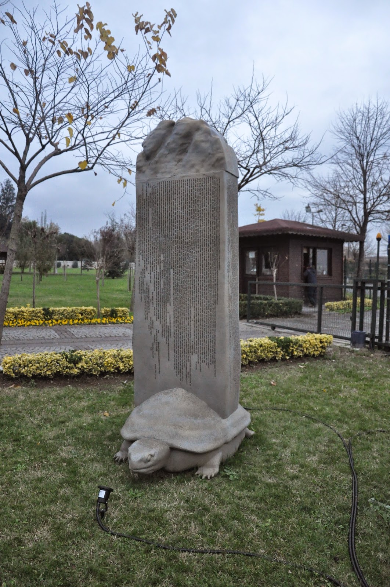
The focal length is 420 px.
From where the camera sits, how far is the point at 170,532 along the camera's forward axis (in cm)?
278

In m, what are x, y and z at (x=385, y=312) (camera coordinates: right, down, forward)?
(4.40, 0.43, 9.59)

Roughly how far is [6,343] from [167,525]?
24.2 feet

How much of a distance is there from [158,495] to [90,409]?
2176mm

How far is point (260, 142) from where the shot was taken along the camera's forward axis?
13.9 meters

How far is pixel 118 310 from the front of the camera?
1388 cm

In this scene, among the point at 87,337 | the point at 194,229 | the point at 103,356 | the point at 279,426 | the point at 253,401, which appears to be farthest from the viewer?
the point at 87,337

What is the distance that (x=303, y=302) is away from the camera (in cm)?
1449

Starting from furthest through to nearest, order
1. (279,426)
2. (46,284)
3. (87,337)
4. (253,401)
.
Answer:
(46,284), (87,337), (253,401), (279,426)

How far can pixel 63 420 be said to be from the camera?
471cm

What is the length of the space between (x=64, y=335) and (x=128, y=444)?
734 cm

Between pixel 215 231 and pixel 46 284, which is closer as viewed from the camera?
pixel 215 231

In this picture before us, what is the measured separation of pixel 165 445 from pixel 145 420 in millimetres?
362

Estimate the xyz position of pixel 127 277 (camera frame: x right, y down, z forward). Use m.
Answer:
(-6.60, -1.56, 40.47)

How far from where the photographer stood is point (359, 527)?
2.85 m

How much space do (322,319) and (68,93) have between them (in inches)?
308

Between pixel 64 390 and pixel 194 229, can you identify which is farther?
pixel 64 390

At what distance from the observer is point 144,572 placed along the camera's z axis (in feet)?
7.91

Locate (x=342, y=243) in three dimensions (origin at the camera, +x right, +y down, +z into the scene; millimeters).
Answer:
(7104, -2427, 19969)

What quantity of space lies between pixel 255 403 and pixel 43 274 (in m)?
24.4

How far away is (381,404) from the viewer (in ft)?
17.8

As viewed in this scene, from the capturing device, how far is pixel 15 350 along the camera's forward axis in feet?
27.4
